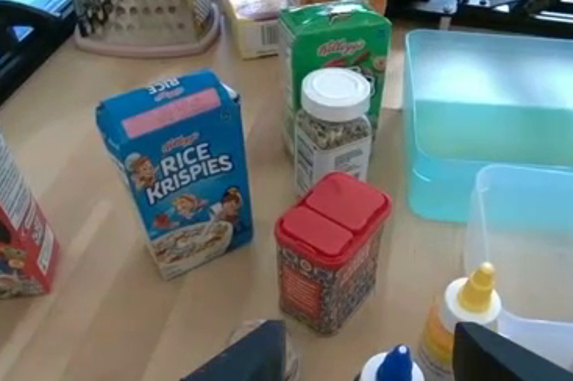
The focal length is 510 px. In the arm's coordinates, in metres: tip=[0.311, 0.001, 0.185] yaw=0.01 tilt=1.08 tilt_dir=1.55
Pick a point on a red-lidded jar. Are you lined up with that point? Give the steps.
Red-lidded jar: pixel (328, 231)
Going straight down, the gripper lands: below the picture
Offset right in the picture: about -0.001 m
Offset up in the picture: about 0.142 m
Picture right, in the arm's axes = (cos(yaw), sin(yaw)) = (cos(0.01), sin(0.01)) = (1.000, 0.010)
Picture up, in the arm's axes = (-sin(yaw), cos(yaw)) = (-0.010, 1.000)
Move = offset right * picture right + offset up * picture up = -0.001 * (1.000, 0.010) + 0.142 * (-0.010, 1.000) = (-0.002, 0.142) m
New position = tip + move = (0.311, 0.001) + (-0.002, 0.142) = (0.309, 0.143) m
Distance to move = sqrt((-0.002)^2 + 0.142^2) = 0.142 m
Lined up (within 0.02 m)? 0.142 >= 0.02, so no
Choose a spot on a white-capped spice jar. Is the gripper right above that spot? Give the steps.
White-capped spice jar: pixel (333, 147)
Going straight down, the gripper lands: below the picture
Offset right in the picture: about 0.003 m
Offset up in the picture: about 0.225 m
Picture right, in the arm's axes = (cos(yaw), sin(yaw)) = (cos(0.01), sin(0.01)) = (1.000, 0.010)
Picture up, in the arm's axes = (-sin(yaw), cos(yaw)) = (-0.010, 1.000)
Move = offset right * picture right + offset up * picture up = 0.003 * (1.000, 0.010) + 0.225 * (-0.010, 1.000) = (0.001, 0.225) m
New position = tip + move = (0.311, 0.001) + (0.001, 0.225) = (0.312, 0.226) m
Distance to move = sqrt(0.001^2 + 0.225^2) = 0.225 m
Lined up (within 0.02 m)? 0.225 >= 0.02, so no
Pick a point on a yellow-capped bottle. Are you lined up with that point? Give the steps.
Yellow-capped bottle: pixel (467, 303)
Going straight down, the gripper lands: below the picture
Offset right in the picture: about 0.063 m
Offset up in the picture: about 0.082 m
Picture right, in the arm's axes = (cos(yaw), sin(yaw)) = (cos(0.01), sin(0.01)) = (1.000, 0.010)
Picture up, in the arm's axes = (-sin(yaw), cos(yaw)) = (-0.010, 1.000)
Move = offset right * picture right + offset up * picture up = 0.063 * (1.000, 0.010) + 0.082 * (-0.010, 1.000) = (0.062, 0.083) m
New position = tip + move = (0.311, 0.001) + (0.062, 0.083) = (0.373, 0.084) m
Distance to move = sqrt(0.062^2 + 0.083^2) = 0.104 m
Lined up (within 0.02 m)? 0.104 >= 0.02, so no
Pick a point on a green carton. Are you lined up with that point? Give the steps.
Green carton: pixel (336, 32)
Going straight down, the gripper lands: below the picture
Offset right in the picture: about 0.003 m
Offset up in the picture: about 0.295 m
Picture right, in the arm's axes = (cos(yaw), sin(yaw)) = (cos(0.01), sin(0.01)) = (1.000, 0.010)
Picture up, in the arm's axes = (-sin(yaw), cos(yaw)) = (-0.010, 1.000)
Move = offset right * picture right + offset up * picture up = 0.003 * (1.000, 0.010) + 0.295 * (-0.010, 1.000) = (0.000, 0.295) m
New position = tip + move = (0.311, 0.001) + (0.000, 0.295) = (0.311, 0.296) m
Distance to move = sqrt(0.000^2 + 0.295^2) = 0.295 m
Lined up (within 0.02 m)? 0.295 >= 0.02, so no
